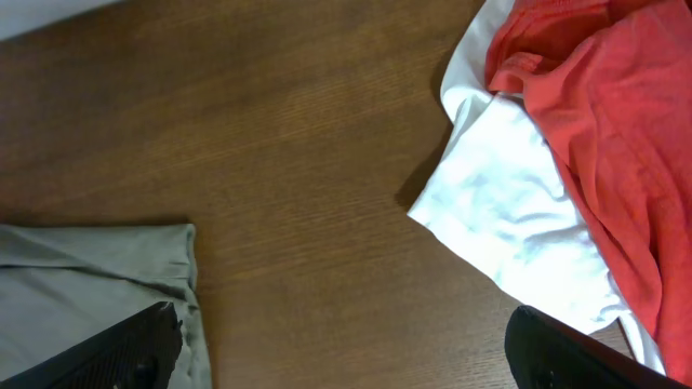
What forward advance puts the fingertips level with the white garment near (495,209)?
13.8 centimeters more.
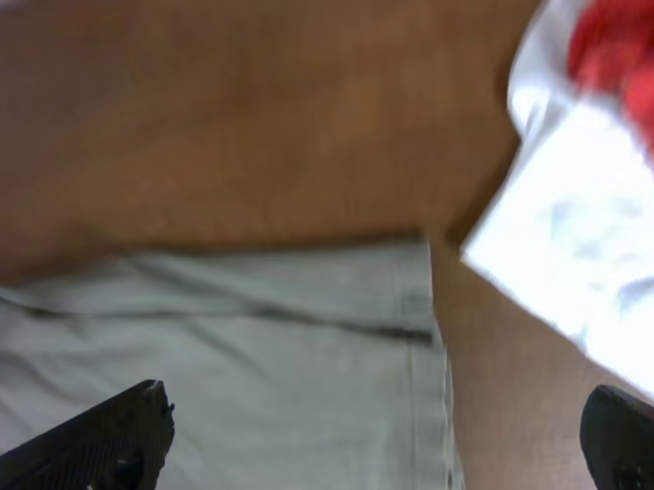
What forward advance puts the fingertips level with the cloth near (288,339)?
13.6 centimeters more.
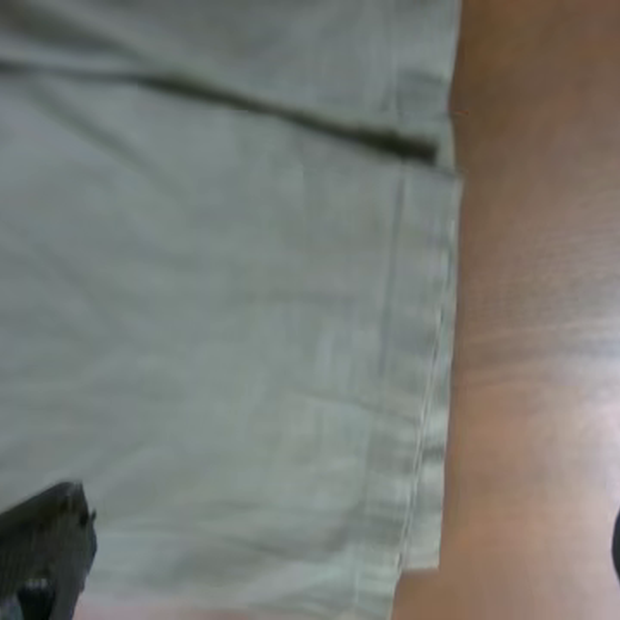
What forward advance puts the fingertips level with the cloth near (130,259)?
14.6 centimeters more.
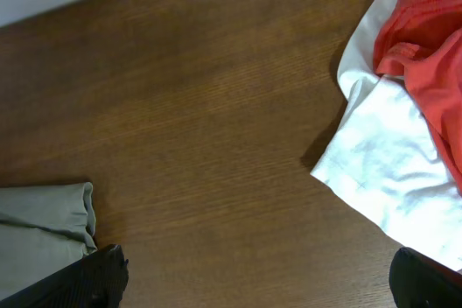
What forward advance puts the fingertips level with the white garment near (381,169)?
13.8 centimeters more.
